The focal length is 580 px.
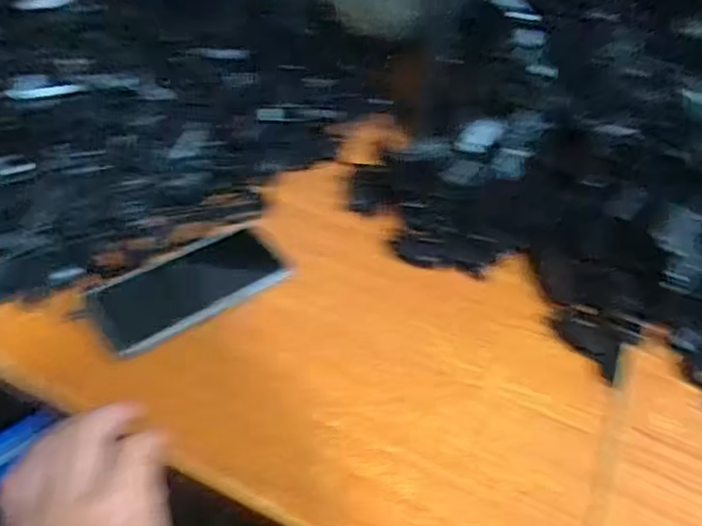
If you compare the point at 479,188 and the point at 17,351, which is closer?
the point at 17,351

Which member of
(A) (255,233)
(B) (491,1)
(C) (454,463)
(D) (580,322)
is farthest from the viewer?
(B) (491,1)

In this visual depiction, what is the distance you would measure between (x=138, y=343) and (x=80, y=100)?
0.307 metres

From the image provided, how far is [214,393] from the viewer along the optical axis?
44.3cm

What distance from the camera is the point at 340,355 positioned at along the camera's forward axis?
0.470 metres

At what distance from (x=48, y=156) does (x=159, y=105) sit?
0.401ft

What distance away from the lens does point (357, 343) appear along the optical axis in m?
0.477

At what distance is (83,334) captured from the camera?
18.06 inches

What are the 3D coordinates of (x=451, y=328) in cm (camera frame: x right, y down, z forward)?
(8.5, 5.5, 49.0)

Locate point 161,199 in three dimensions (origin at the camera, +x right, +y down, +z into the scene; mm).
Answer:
(-183, -62, 561)

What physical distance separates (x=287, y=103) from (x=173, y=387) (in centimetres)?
35.5

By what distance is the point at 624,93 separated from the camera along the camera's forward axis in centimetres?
57.1

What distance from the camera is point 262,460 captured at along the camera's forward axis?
1.347 ft

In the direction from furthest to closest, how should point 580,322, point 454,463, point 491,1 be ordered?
point 491,1 → point 580,322 → point 454,463

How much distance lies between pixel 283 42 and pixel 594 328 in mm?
463

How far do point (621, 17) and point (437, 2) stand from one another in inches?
7.39

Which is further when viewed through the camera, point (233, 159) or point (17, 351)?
point (233, 159)

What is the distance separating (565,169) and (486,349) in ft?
0.634

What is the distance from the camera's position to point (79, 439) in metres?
0.348

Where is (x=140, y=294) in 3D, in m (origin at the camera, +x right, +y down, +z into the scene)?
(-0.178, 0.027, 0.491)

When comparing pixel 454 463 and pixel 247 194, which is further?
pixel 247 194

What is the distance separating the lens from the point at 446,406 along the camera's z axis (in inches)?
17.45

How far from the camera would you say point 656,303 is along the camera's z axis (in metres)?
0.502
